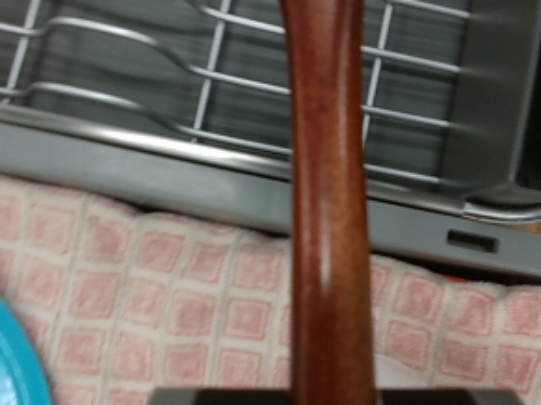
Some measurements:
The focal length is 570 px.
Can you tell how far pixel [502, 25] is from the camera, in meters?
0.233 m.
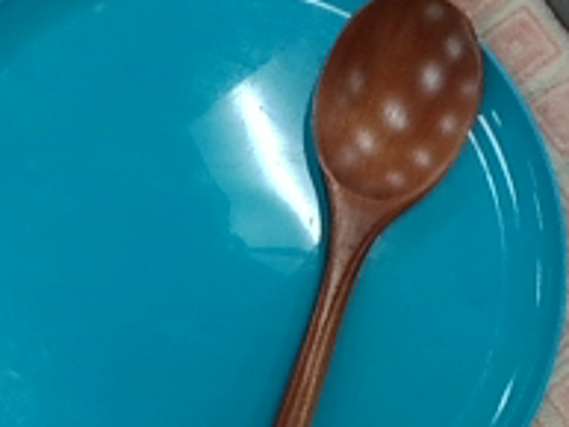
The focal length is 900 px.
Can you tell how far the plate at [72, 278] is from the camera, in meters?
0.233 m.
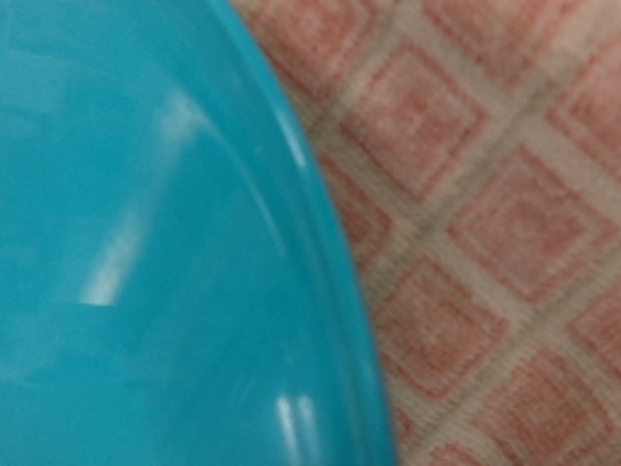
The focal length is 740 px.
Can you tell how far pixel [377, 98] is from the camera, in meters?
0.111 m.
